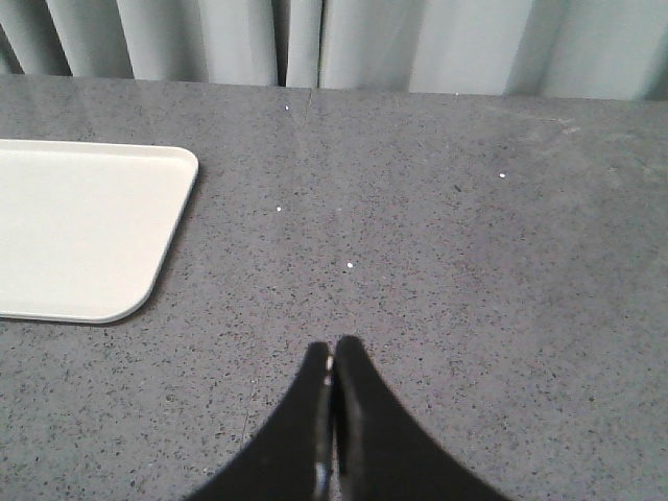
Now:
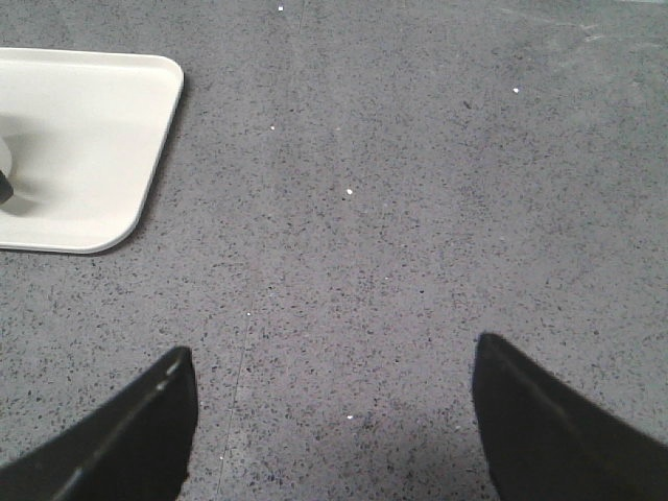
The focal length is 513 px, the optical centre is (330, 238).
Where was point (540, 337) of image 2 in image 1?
[536, 404]
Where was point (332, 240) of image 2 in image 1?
[333, 310]
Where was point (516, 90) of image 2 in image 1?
[502, 175]
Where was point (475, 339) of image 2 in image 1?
[473, 406]
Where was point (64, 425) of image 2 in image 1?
[69, 491]
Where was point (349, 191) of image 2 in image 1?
[349, 265]
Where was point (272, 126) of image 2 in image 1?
[278, 207]
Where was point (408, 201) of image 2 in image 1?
[405, 274]
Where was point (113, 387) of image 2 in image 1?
[118, 454]
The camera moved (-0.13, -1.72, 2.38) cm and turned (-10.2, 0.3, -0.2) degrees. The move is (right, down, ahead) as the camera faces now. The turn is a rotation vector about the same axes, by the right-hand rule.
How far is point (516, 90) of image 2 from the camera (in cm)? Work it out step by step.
Match in image 1: (502, 175)
Lens distortion: small
With the camera's turn undone = (502, 175) rotated by (10.2, -0.3, 0.2) degrees = (506, 80)
Parallax in x = 506 − 516 = -10 px
Pixels from centre = 506 − 330 = 176 px
Depth = (focal length × move right − pixels from centre × move ahead) / parallax = (513 × (-0.13) − 176 × 2.38) / (-10) = (-66.69 − 418.88) / (-10) = -485.57 / (-10) = 48.6 cm
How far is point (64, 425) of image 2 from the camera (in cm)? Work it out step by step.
Match in image 1: (69, 491)
Lens distortion: small
With the camera's turn undone = (69, 491) rotated by (10.2, -0.3, 0.2) degrees = (83, 385)
Parallax in y = 385 − 425 = -40 px
Pixels from centre = 385 − 238 = 147 px
Depth = (focal length × move down − pixels from centre × move ahead) / parallax = (513 × (-1.72) − 147 × 2.38) / (-40) = (-882.36 − 349.86) / (-40) = -1232.22 / (-40) = 30.8 cm
